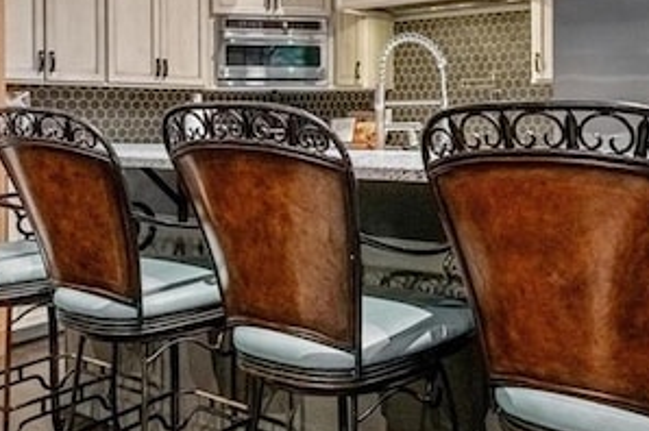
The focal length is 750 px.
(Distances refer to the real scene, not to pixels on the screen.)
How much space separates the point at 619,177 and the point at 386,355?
2.27ft

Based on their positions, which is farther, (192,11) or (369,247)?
(192,11)

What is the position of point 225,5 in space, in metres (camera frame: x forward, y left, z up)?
(4.87, 0.62, 1.35)

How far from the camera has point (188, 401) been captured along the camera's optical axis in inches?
108

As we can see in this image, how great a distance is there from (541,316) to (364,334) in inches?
19.5

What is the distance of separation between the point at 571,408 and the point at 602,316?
0.17 meters

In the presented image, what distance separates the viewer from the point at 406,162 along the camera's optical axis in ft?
5.69

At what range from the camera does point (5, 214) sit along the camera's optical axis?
13.7 feet

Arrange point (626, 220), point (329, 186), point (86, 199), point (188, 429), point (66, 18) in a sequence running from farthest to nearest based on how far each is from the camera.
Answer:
point (66, 18) > point (188, 429) > point (86, 199) > point (329, 186) > point (626, 220)

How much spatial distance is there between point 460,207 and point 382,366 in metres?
0.47

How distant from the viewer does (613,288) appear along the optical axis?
1.05 metres

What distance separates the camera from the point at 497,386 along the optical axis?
1.27 metres

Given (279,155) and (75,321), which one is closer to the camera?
(279,155)

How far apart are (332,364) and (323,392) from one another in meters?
0.06

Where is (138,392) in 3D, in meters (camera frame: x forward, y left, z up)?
(2.94, 0.63, -0.61)

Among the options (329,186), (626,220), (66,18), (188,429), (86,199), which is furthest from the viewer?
(66,18)

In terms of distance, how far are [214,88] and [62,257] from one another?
10.00ft

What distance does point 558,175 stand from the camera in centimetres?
103

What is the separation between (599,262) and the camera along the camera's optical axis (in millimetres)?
1043

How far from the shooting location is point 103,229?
1891 millimetres

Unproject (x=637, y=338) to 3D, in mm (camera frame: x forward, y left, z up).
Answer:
(1053, -452, -181)

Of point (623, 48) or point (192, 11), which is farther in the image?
point (192, 11)

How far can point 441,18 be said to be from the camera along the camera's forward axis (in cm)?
467
